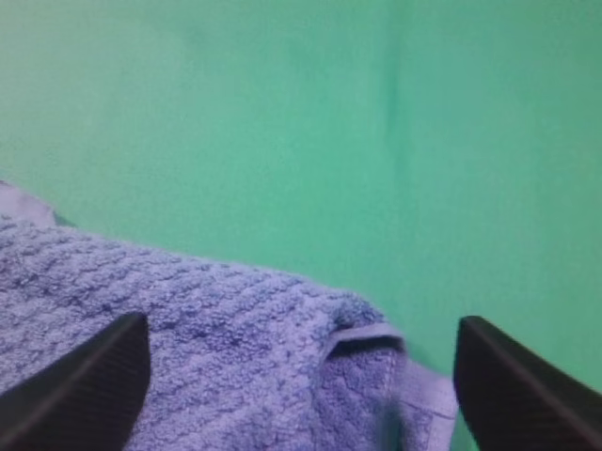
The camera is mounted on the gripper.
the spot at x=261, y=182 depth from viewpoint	209 mm
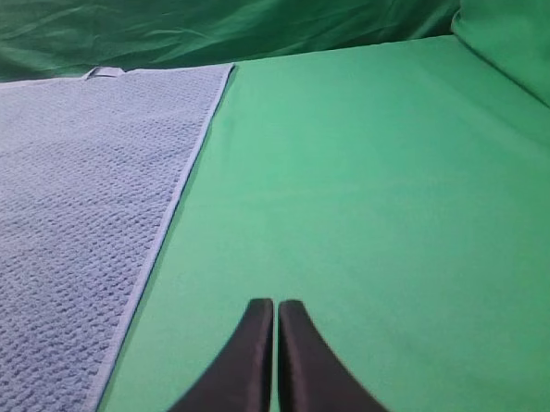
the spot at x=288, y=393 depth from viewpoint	87 mm
